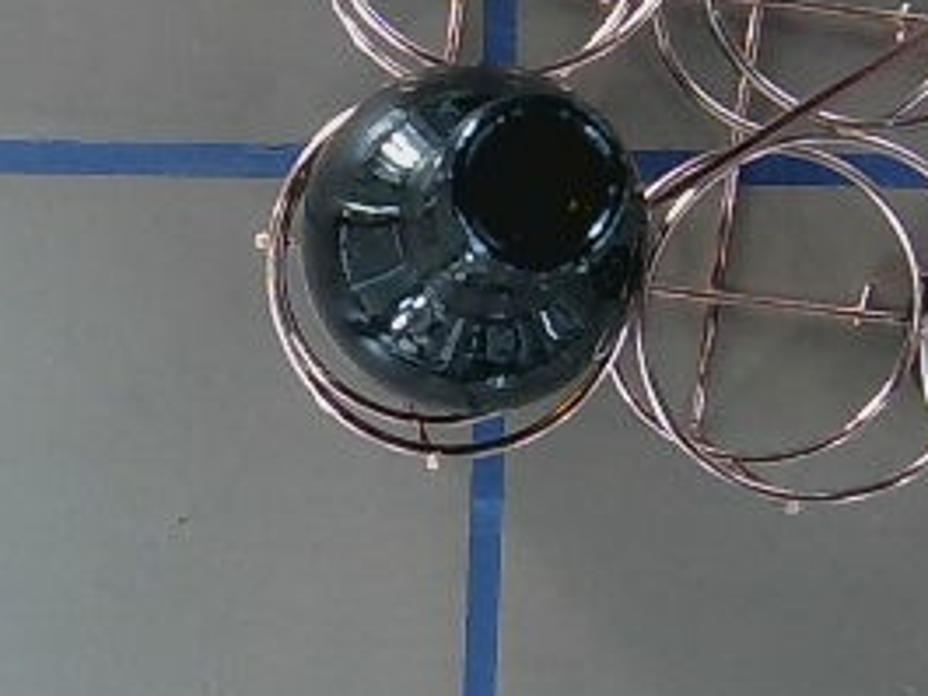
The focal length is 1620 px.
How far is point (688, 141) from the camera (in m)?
0.483
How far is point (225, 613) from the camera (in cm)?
49.8
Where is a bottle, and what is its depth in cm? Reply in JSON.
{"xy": [474, 218], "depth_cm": 23.2}
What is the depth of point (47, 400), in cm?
49.0
